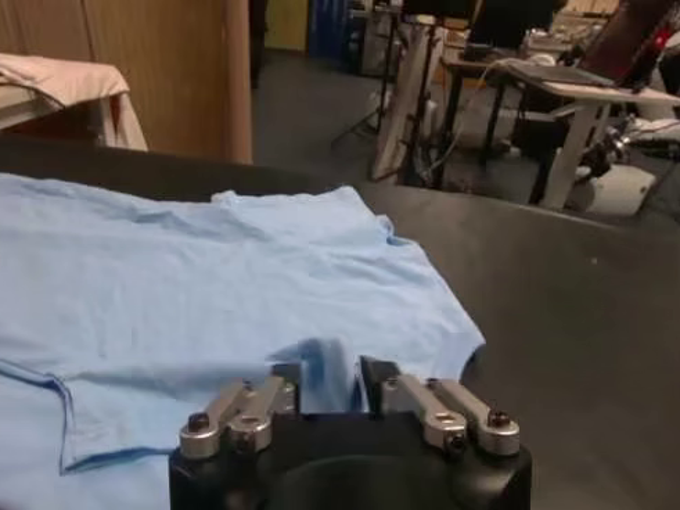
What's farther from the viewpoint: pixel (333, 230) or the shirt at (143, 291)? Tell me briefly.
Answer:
My answer is pixel (333, 230).
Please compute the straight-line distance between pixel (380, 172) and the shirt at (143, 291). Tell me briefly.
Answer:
Just about 2354 millimetres.
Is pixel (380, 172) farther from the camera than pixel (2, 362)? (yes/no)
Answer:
Yes.
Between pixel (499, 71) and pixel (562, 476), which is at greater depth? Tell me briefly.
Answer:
Pixel (499, 71).
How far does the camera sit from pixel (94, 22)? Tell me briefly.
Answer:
Its depth is about 1573 millimetres.
